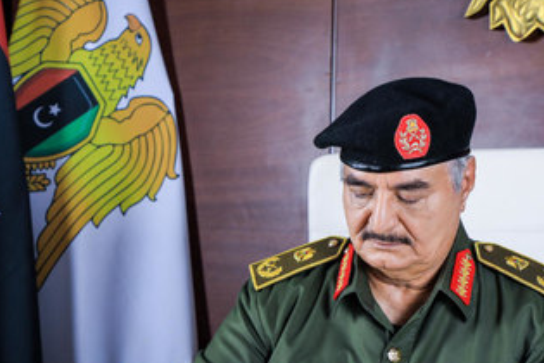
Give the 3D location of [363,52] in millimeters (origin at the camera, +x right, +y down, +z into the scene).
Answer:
(243, -345, 3028)

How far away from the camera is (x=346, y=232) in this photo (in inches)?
84.5

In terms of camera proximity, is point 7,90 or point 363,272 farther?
point 7,90

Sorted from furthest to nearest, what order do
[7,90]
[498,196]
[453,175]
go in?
[7,90] > [498,196] > [453,175]

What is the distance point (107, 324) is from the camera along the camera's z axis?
2989 millimetres

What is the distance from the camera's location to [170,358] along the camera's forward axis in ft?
9.79

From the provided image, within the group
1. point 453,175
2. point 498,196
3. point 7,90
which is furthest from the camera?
point 7,90

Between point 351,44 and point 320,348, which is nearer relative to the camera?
point 320,348

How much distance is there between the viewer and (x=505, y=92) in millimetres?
2872

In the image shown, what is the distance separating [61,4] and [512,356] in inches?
73.0

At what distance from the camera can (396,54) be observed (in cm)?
299

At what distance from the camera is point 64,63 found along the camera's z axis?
306 centimetres

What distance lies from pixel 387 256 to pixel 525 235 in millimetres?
487

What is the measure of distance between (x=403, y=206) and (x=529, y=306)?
10.2 inches

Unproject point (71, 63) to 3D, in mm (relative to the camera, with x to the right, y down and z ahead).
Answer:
(-560, -332, 3051)

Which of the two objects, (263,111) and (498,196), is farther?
(263,111)

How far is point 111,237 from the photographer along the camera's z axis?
300 cm

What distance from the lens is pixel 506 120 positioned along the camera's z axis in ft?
9.41

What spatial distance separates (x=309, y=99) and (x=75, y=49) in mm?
671

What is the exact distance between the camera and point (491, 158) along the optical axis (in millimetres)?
2127

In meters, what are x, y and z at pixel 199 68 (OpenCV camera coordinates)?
(-0.21, -0.33, 3.25)

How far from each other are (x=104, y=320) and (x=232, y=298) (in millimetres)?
396

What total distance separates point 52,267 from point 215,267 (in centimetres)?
49
